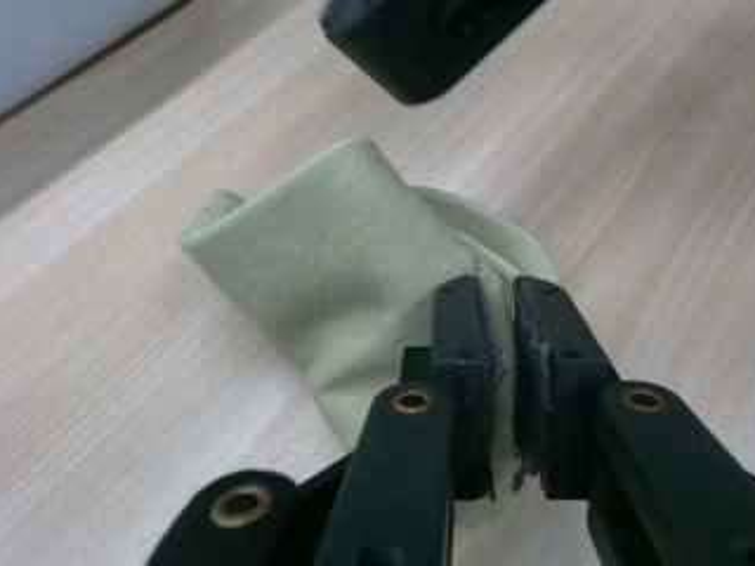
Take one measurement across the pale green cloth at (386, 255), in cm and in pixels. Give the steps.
Physical span ≈ 5.0 cm
Edges: (276, 346), (457, 198)
Span in the image = √((457 − 276)² + (346 − 198)²) = 234 px
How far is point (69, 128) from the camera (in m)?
0.164
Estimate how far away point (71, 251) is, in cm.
14.5
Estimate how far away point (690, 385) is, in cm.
13.2
